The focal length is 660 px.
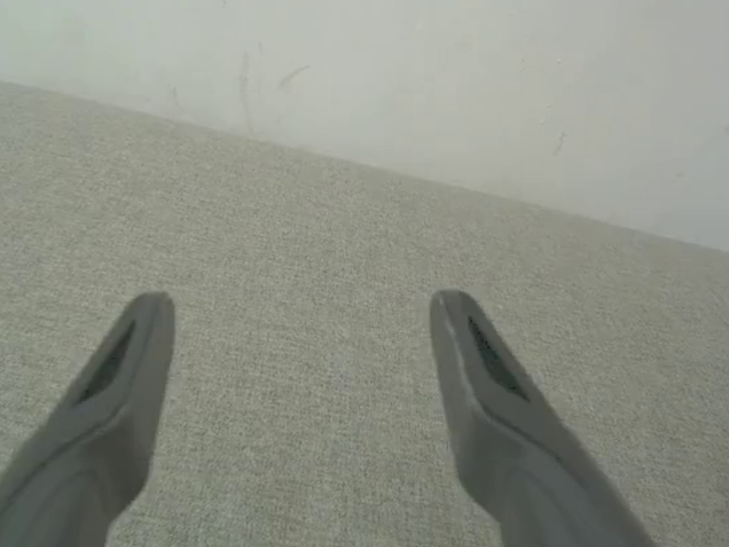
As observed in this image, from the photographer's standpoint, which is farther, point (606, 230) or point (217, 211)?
point (606, 230)

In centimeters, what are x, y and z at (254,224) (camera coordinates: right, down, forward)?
(-5.4, -2.4, 32.1)

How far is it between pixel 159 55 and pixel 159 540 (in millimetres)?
437

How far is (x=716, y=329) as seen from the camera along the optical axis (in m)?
0.33

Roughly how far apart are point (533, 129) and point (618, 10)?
0.364ft

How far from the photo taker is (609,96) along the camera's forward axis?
20.79 inches

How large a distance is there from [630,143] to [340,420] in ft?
1.40

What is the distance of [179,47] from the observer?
51.9cm

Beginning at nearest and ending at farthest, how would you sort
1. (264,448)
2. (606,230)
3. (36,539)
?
(36,539), (264,448), (606,230)

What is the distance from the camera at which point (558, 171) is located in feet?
1.88

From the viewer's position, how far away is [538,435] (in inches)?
3.03

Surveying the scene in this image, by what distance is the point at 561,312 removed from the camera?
0.32 meters

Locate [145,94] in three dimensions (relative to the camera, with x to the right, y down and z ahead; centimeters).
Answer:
(-18.9, -15.3, 54.7)

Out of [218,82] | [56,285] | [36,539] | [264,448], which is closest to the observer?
[36,539]

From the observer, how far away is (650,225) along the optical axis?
60.2 cm

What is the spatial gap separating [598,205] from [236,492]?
1.564ft

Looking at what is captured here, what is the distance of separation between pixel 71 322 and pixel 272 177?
161 millimetres

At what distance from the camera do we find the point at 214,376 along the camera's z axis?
0.768 ft

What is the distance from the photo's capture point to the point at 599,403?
27.0 cm

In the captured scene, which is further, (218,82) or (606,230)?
(218,82)

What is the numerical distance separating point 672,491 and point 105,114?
36.1cm

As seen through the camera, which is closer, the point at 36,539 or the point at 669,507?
the point at 36,539

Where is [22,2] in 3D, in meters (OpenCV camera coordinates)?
(-0.278, -0.219, 0.501)
